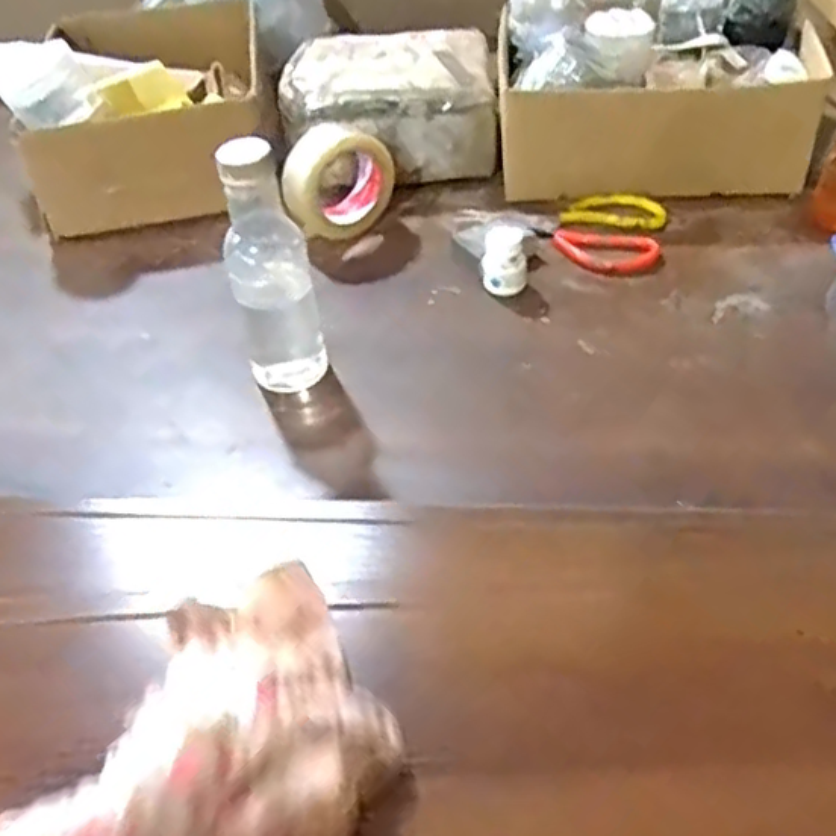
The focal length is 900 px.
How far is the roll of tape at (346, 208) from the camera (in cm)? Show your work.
Edges: (337, 124), (337, 240)
Actual span ≈ 11.9 cm
Span in pixels = 240 − 124 = 116 px
Depth = focal length × actual span / span in pixels = 900 × 11.9 / 116 = 92.3 cm
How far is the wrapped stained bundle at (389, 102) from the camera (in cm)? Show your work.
Edges: (278, 106), (497, 106)
Actual span ≈ 25.1 cm
Span in pixels = 497 − 278 = 219 px
Depth = focal length × actual span / span in pixels = 900 × 25.1 / 219 = 103.2 cm
